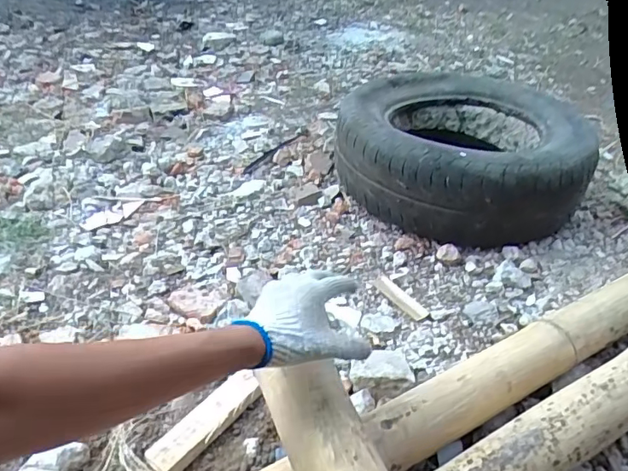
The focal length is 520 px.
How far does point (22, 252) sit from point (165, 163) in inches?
16.16

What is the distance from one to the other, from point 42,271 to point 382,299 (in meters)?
0.687

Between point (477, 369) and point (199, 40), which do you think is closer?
point (477, 369)

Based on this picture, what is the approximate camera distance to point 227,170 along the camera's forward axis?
136.5 centimetres

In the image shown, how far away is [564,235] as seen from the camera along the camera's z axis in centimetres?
118.6

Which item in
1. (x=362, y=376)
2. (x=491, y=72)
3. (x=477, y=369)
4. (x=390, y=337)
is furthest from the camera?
(x=491, y=72)

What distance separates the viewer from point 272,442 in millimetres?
747

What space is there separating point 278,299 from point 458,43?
2184 mm

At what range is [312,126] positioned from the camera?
1.591 metres

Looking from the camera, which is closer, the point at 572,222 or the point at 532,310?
the point at 532,310

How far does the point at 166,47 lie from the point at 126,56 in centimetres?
18.4

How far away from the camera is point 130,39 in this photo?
1963 millimetres

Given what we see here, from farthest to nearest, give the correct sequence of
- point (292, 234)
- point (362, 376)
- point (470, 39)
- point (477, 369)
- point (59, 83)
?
point (470, 39) → point (59, 83) → point (292, 234) → point (362, 376) → point (477, 369)

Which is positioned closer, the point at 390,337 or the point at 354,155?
the point at 390,337

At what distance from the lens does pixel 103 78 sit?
1714 millimetres

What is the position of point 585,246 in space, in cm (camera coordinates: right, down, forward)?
(61.5, 2.4, 116.6)

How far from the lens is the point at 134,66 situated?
70.52 inches

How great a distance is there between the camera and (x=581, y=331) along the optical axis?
0.824m

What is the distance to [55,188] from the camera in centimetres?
124.1

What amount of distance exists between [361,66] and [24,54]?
1206 mm

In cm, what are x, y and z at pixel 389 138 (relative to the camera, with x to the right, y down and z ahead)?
(16.0, -20.5, 109.3)

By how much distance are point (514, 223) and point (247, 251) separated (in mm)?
586

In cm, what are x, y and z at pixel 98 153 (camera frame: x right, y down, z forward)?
(-57.3, -21.9, 137.0)
